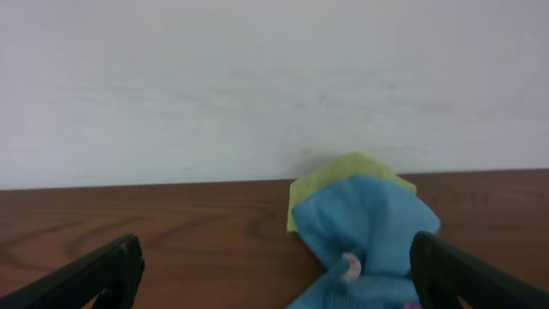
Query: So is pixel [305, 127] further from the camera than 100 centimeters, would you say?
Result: No.
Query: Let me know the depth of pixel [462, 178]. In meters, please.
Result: 0.470 meters.
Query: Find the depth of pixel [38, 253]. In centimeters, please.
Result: 35.9 centimeters.
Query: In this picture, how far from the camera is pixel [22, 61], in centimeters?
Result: 33.7 centimeters.
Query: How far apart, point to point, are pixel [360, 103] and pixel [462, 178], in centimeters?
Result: 24.0 centimeters.
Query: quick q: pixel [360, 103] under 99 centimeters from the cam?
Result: Yes.
